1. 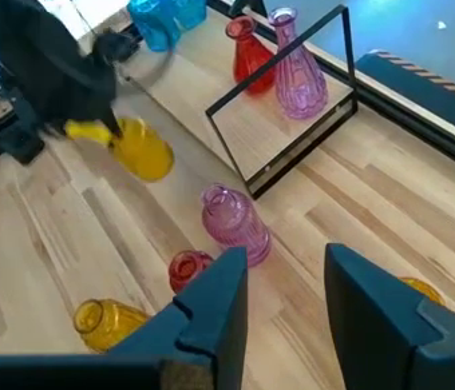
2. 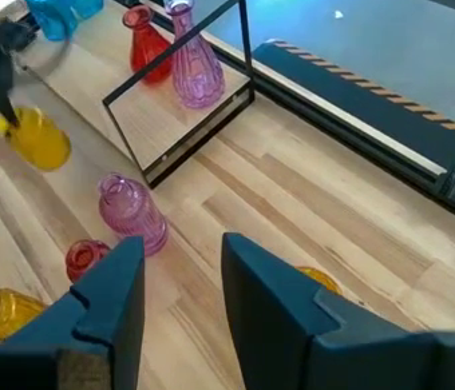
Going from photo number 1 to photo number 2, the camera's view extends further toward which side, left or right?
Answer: right
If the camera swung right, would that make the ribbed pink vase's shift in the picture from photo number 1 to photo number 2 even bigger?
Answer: yes
